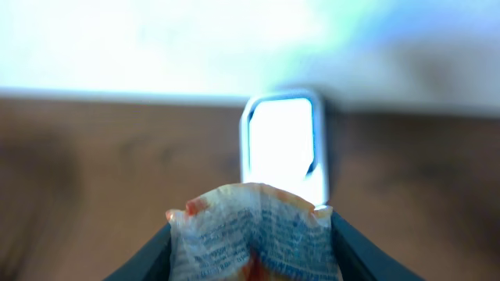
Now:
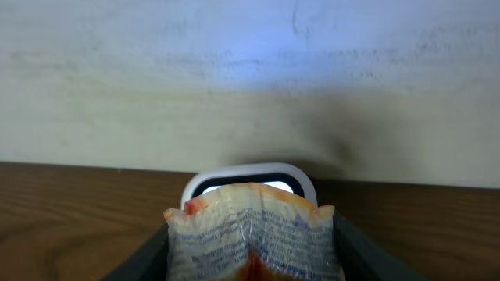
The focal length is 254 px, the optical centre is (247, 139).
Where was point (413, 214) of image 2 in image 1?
[399, 133]
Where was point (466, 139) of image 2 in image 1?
[435, 80]
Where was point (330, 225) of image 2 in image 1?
on the gripper
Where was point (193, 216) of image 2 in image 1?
on the gripper
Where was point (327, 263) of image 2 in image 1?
on the gripper
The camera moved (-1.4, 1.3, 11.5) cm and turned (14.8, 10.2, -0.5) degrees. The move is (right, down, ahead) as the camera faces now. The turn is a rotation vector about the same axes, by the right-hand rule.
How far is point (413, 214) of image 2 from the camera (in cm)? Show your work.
In image 1: (399, 133)
Lens distortion: small
Without the rotation = (399, 133) rotated by (-14.8, -10.2, 0.5) degrees = (346, 199)
Shift in x = 346 - 413 = -67 px
Pixels from centre = 346 - 247 = 99 px
Depth = (focal length × move right - pixels from centre × move ahead) / shift = (254 × (-1.4) - 99 × 11.5) / (-67) = (-355.6 - 1138.5) / (-67) = -1494.1 / (-67) = 22.3 cm
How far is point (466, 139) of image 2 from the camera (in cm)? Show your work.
In image 1: (435, 80)
Lens distortion: small
Without the rotation = (435, 80) rotated by (-14.8, -10.2, 0.5) degrees = (369, 151)
Shift in x = 369 - 466 = -97 px
Pixels from centre = 369 - 247 = 122 px
Depth = (focal length × move right - pixels from centre × move ahead) / shift = (254 × (-1.4) - 122 × 11.5) / (-97) = (-355.6 - 1403) / (-97) = -1758.6 / (-97) = 18.1 cm
